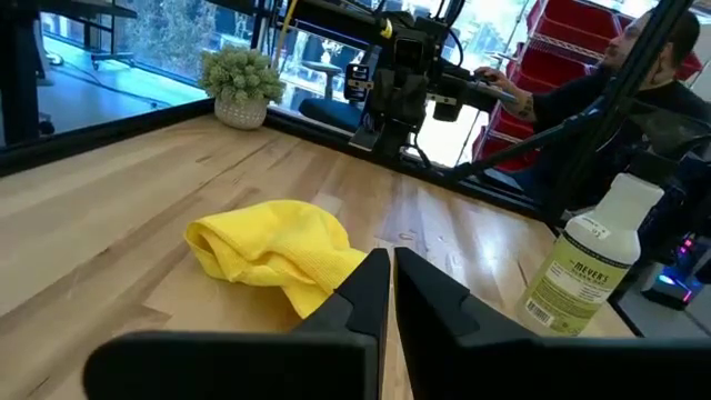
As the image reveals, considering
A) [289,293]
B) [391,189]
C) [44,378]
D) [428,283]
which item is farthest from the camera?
[391,189]

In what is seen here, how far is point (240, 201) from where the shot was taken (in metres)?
0.477

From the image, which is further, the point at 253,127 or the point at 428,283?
the point at 253,127

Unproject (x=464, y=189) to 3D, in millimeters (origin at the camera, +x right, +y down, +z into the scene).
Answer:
(244, -33, 827)

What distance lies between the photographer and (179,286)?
319mm

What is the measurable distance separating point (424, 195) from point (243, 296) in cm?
48.0

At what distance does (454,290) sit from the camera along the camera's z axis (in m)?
0.075

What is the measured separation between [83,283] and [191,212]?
0.476 ft

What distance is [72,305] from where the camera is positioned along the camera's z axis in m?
0.269

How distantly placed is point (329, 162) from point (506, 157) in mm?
406

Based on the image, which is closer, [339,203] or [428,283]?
[428,283]

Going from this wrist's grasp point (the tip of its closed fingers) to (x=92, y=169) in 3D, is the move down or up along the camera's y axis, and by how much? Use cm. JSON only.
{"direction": "up", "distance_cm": 6.1}

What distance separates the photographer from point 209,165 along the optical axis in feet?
1.800

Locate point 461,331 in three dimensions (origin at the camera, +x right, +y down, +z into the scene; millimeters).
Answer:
(17, 21, 59)

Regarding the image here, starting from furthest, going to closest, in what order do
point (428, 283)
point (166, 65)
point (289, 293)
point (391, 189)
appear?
point (166, 65) → point (391, 189) → point (289, 293) → point (428, 283)

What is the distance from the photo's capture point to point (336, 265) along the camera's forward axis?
0.322 metres

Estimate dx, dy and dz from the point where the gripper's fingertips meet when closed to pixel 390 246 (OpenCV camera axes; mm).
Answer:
(34, 39, 388)

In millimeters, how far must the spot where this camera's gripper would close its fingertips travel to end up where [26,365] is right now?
262

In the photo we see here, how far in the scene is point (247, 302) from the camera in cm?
32.7

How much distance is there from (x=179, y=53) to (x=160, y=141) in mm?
2947

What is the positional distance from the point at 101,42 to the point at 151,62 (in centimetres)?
46.1

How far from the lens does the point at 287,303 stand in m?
0.341

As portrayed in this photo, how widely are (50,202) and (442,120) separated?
1.674 ft

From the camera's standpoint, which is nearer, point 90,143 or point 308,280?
point 308,280

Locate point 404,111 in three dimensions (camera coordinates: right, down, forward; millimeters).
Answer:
(73, -145, 568)

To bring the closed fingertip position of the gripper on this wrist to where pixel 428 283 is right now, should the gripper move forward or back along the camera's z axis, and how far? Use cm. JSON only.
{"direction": "back", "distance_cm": 3.0}

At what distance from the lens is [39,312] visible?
25.6 cm
